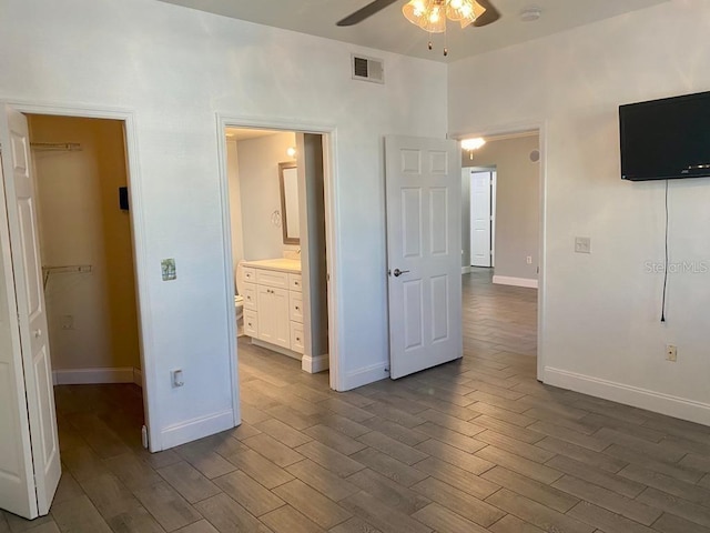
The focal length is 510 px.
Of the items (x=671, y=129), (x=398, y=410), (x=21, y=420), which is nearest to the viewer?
(x=21, y=420)

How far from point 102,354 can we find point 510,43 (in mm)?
4436

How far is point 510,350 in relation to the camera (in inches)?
209

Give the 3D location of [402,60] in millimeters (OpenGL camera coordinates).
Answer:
(404, 1763, -4410)

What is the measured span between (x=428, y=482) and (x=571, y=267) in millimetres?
2155

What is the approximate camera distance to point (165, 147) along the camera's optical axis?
3197mm

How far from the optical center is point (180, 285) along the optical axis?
10.9ft

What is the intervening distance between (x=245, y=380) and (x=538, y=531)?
2.88m

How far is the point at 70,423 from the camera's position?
12.3 ft

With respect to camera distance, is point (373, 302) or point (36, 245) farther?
point (373, 302)

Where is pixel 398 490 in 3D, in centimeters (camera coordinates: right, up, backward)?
(23, -120, -276)

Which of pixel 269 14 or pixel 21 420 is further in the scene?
pixel 269 14

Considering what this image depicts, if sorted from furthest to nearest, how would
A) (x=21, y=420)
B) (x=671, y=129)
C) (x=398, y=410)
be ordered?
(x=398, y=410) > (x=671, y=129) > (x=21, y=420)

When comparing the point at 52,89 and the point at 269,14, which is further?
the point at 269,14

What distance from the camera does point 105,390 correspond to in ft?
14.7

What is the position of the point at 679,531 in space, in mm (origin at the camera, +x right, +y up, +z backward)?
(1480, -1207, -2348)

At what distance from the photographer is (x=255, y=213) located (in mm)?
6707

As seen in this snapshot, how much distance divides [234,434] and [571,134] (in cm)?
332

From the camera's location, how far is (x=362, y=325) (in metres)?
4.36

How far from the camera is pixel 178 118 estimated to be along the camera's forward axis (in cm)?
324

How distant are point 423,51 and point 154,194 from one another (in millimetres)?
2563

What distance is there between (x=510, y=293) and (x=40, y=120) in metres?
6.84

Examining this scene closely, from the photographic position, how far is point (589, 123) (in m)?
3.84
